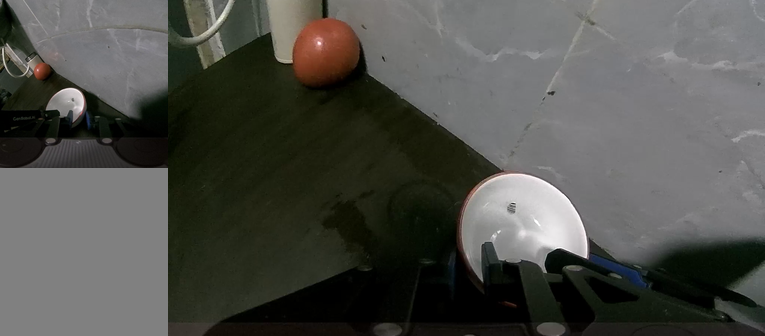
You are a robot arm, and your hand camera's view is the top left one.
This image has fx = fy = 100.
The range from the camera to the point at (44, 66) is 0.342 m.
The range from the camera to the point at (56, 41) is 0.143 m.
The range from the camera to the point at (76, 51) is 0.126 m.
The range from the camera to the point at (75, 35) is 0.097 m.
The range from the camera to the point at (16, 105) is 0.349 m.
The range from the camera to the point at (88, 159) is 0.037 m.
